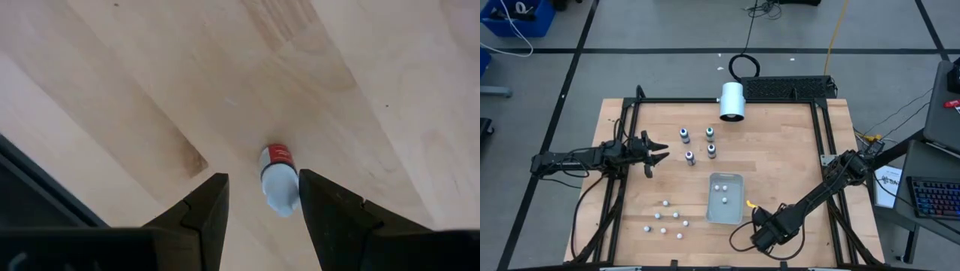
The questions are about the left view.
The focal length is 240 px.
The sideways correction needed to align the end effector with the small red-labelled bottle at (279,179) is 0.6 centimetres to the right.
